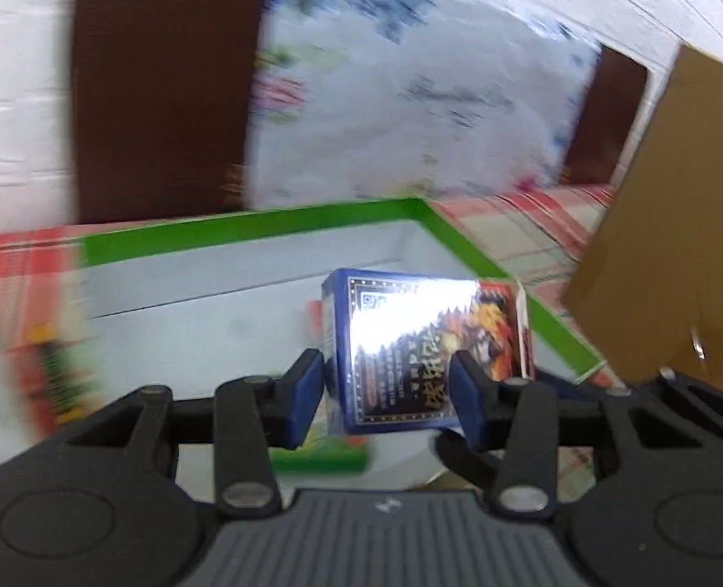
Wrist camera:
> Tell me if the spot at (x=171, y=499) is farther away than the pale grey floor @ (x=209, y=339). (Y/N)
N.
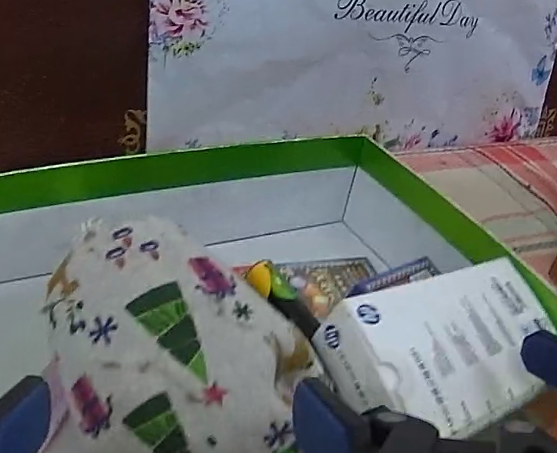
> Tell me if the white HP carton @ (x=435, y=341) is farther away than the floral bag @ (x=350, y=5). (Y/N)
N.
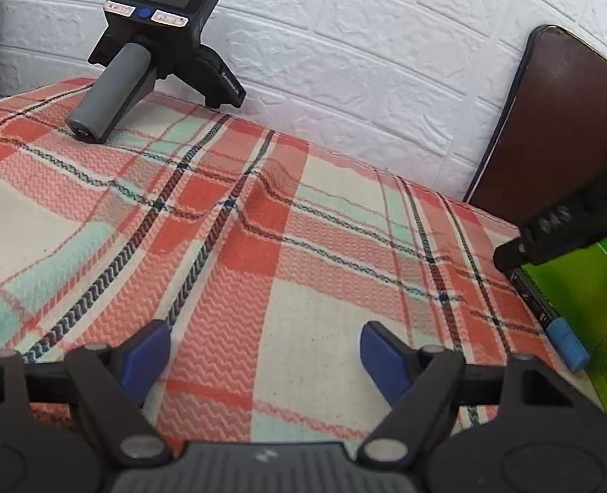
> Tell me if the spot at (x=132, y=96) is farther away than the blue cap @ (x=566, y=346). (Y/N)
Y.
